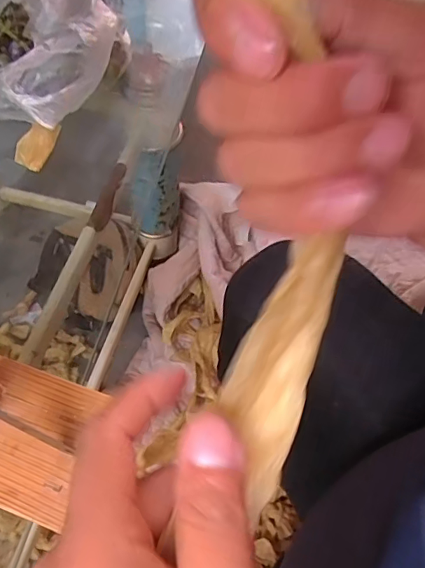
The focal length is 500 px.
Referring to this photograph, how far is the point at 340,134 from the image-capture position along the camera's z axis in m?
0.148

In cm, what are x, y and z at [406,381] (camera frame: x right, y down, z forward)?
(13.9, 7.4, 37.6)

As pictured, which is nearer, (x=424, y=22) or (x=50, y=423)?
(x=424, y=22)

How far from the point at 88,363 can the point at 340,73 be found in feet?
2.450

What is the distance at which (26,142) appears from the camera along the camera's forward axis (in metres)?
0.468

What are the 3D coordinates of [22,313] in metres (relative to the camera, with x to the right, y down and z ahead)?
(-0.347, 0.056, 0.868)

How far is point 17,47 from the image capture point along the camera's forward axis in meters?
0.520

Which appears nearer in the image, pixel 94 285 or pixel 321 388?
pixel 321 388

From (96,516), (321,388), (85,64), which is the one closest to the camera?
(96,516)

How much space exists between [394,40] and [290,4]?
0.035 m

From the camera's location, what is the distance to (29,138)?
0.469 meters

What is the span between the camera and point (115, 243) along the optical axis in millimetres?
806

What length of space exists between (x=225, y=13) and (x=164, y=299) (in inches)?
26.94

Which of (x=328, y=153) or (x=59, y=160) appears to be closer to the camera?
(x=328, y=153)

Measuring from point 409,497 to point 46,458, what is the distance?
0.651 ft

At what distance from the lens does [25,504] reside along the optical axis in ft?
0.880

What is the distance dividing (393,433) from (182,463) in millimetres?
285

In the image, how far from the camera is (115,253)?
807 mm

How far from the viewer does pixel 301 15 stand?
14.3cm

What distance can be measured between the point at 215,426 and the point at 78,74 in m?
0.430

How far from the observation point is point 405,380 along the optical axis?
1.233 ft

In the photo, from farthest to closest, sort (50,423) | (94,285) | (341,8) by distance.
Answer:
(94,285)
(50,423)
(341,8)

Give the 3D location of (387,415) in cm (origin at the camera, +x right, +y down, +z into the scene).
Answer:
(12.8, 10.0, 37.8)
